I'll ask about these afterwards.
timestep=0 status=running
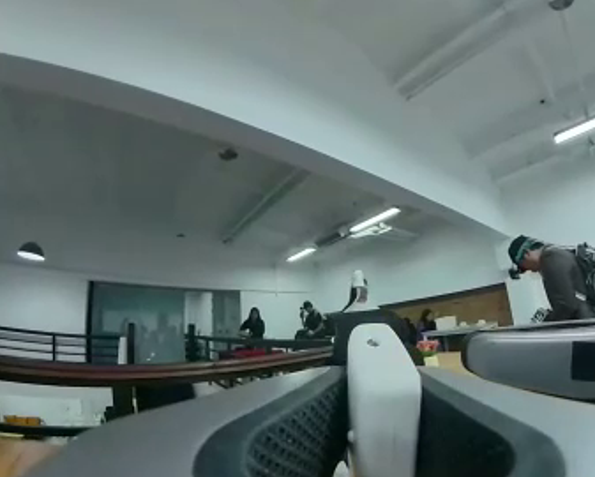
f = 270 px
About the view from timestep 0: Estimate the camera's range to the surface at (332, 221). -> 19.9 feet
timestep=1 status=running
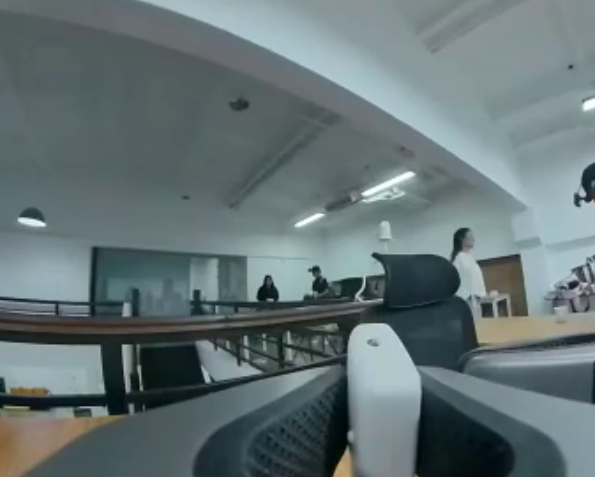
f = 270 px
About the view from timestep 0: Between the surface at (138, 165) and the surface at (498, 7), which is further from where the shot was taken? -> the surface at (138, 165)
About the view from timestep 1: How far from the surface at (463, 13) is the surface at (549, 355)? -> 11.6 feet
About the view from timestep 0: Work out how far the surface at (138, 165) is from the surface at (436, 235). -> 19.0 feet
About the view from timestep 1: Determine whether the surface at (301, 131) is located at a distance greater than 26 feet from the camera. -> no
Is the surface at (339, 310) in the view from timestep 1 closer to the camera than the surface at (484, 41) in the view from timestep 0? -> yes
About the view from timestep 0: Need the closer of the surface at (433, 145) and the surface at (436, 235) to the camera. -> the surface at (433, 145)
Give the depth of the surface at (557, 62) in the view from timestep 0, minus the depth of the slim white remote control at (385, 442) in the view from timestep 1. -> 6.3 feet
